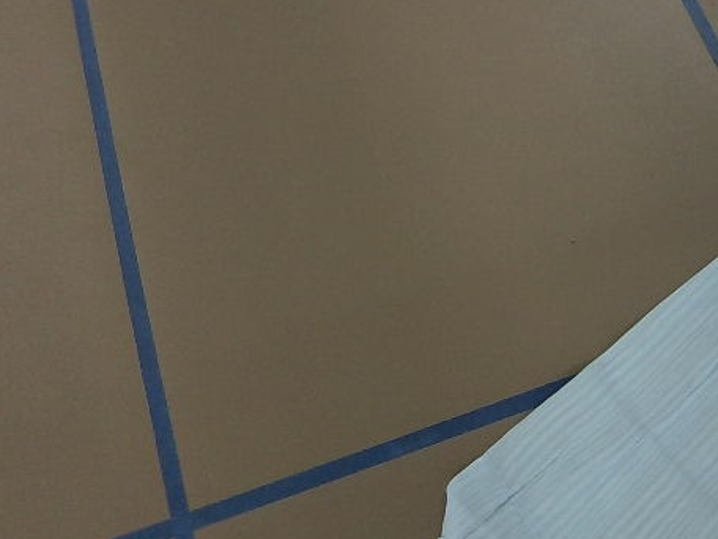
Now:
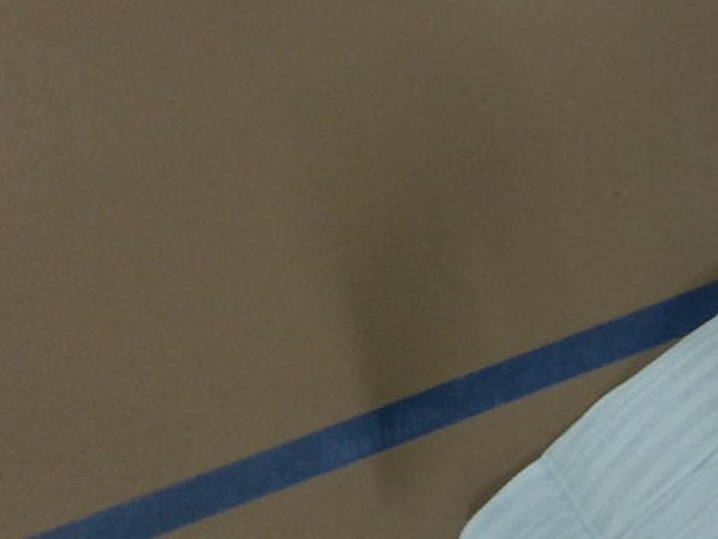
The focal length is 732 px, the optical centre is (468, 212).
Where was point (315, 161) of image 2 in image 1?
[392, 323]
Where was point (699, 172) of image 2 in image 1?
[555, 332]
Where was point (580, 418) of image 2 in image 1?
[501, 438]
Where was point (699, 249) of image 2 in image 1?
[555, 366]
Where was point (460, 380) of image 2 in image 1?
[449, 419]
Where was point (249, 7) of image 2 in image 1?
[368, 260]
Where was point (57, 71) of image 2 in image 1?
[290, 285]
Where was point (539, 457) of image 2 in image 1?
[482, 455]
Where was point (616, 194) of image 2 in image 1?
[518, 341]
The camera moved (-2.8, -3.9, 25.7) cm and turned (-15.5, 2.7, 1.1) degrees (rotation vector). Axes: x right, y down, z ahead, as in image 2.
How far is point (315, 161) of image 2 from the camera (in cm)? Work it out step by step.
Same point in image 1: (392, 323)
Lens distortion: small
Without the rotation = (392, 323) rotated by (15.5, -2.7, -1.1) degrees = (357, 126)
Parallax in x = 357 − 315 = 42 px
Pixels from centre = 357 − 468 = -111 px
Depth = (focal length × move right − pixels from centre × move ahead) ÷ parallax = (732 × (-2.8) − (-111) × 25.7) ÷ 42 = (-2049.6 − (-2852.7)) ÷ 42 = 803.1 ÷ 42 = 19.1 cm
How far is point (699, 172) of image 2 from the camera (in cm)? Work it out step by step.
Same point in image 1: (555, 332)
Lens distortion: small
Without the rotation = (555, 332) rotated by (15.5, -2.7, -1.1) degrees = (520, 131)
Parallax in x = 520 − 699 = -179 px
Pixels from centre = 520 − 468 = 52 px
Depth = (focal length × move right − pixels from centre × move ahead) ÷ parallax = (732 × (-2.8) − 52 × 25.7) ÷ (-179) = (-2049.6 − 1336.4) ÷ (-179) = -3386 ÷ (-179) = 18.9 cm
